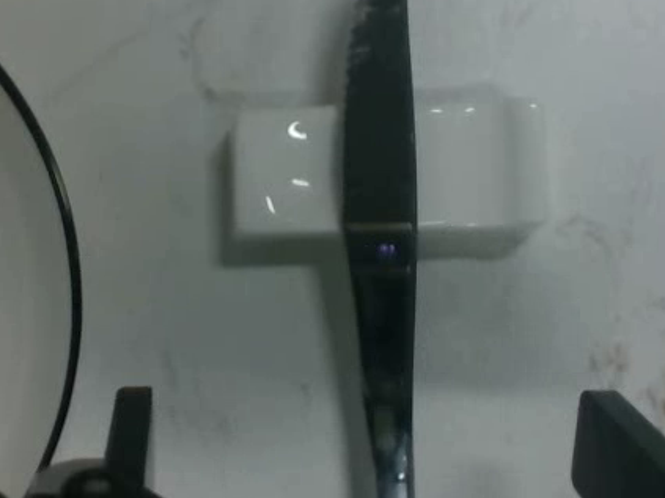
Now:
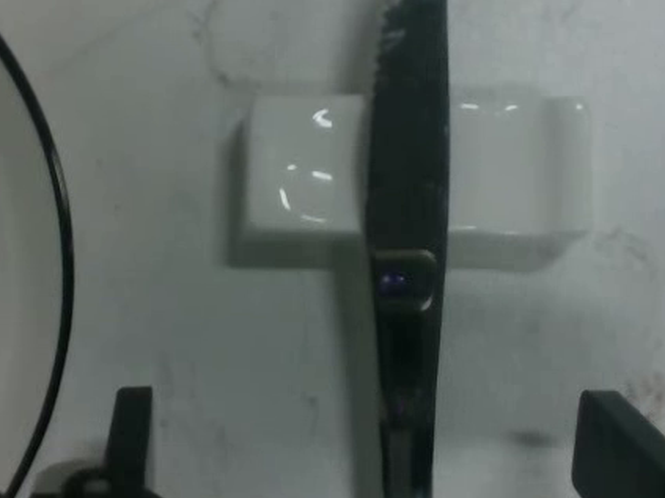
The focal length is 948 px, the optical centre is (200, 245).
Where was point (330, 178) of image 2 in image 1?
[308, 185]
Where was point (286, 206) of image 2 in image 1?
[272, 211]
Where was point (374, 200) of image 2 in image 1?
[350, 201]
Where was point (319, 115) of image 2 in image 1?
[292, 128]
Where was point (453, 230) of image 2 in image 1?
[423, 225]
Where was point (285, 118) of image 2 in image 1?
[266, 130]
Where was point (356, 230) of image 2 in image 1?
[335, 229]
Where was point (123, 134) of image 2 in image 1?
[120, 149]
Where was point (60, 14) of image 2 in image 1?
[56, 42]
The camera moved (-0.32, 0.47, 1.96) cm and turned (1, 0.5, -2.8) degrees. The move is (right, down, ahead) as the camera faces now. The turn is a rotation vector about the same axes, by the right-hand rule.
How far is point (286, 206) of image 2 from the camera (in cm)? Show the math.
Match in image 1: (272, 211)
Lens distortion: small
Without the rotation = (272, 211) rotated by (-1, -0.5, 2.8) degrees = (265, 231)
Parallax in y = 231 − 206 = 25 px
Pixels from centre = 231 − 245 = -14 px
Depth = (focal length × move down − pixels from centre × move ahead) ÷ parallax = (948 × 0.47 − (-14) × 1.96) ÷ 25 = (445.56 − (-27.44)) ÷ 25 = 473 ÷ 25 = 18.9 cm
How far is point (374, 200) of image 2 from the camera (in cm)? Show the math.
Match in image 1: (350, 201)
Lens distortion: small
Without the rotation = (350, 201) rotated by (-1, -0.5, 2.8) degrees = (343, 225)
Parallax in x = 343 − 374 = -31 px
Pixels from centre = 343 − 200 = 143 px
Depth = (focal length × move right − pixels from centre × move ahead) ÷ parallax = (948 × (-0.32) − 143 × 1.96) ÷ (-31) = (-303.36 − 280.28) ÷ (-31) = -583.64 ÷ (-31) = 18.8 cm
